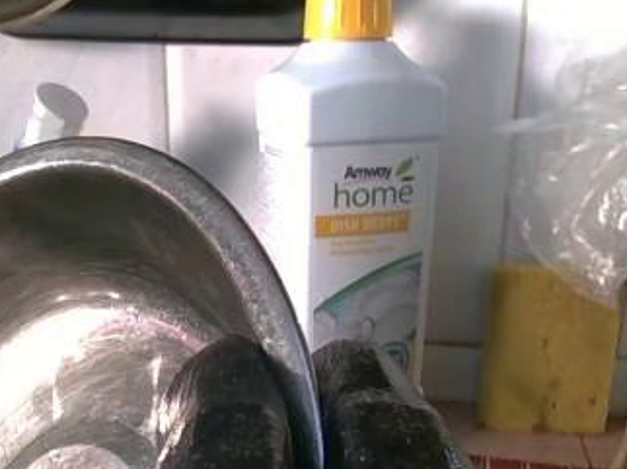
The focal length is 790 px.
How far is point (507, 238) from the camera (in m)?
0.42
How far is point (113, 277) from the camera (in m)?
0.16
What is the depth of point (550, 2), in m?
0.38
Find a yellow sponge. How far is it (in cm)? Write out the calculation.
Position in the image: (552, 349)
Endpoints: (487, 345), (615, 357)
Size in pixels = sqrt((615 - 487)^2 + (357 - 345)^2) = 129 px
Real size: about 6.2 cm
Depth = focal length * real size / size in pixels = 790 * 6.2 / 129 = 38.0 cm
